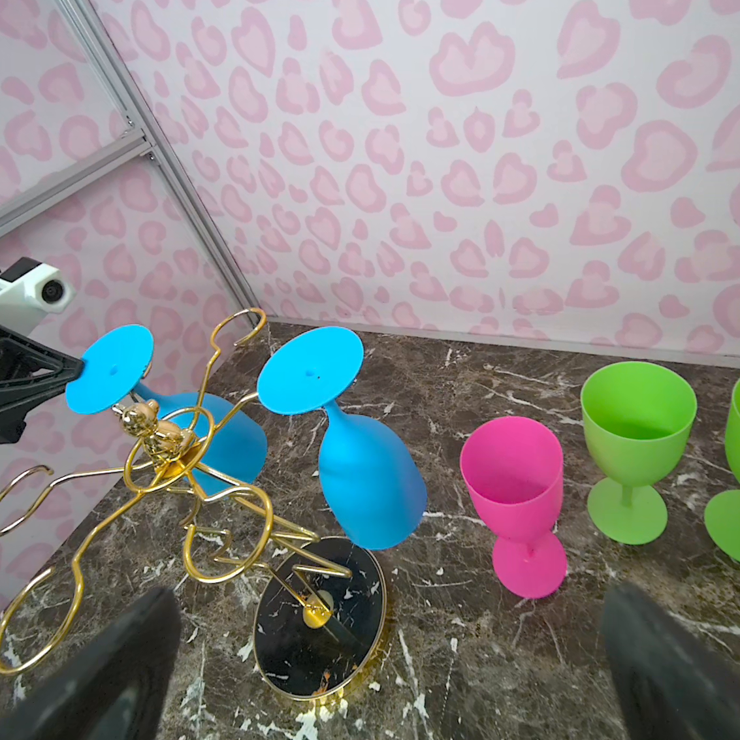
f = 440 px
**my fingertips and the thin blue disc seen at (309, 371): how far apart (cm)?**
21.5cm.

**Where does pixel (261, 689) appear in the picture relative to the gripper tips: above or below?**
In the picture, pixel (261, 689) is below the gripper tips.

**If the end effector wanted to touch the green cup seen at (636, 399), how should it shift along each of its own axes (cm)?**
Move 23.4cm right, 12.4cm down and 28.0cm forward.

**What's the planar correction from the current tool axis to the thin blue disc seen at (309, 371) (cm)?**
The gripper should go 4.9cm left and 5.4cm down.

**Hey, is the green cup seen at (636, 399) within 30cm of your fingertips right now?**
No.

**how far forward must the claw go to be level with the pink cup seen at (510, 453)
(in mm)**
About 259mm.

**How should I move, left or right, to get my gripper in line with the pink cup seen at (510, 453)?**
Should be right.

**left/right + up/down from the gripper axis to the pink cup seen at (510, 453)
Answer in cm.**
Go 11.7cm right and 16.5cm down.

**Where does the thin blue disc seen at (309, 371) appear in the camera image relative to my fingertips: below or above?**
The thin blue disc seen at (309, 371) appears above the fingertips in the camera image.

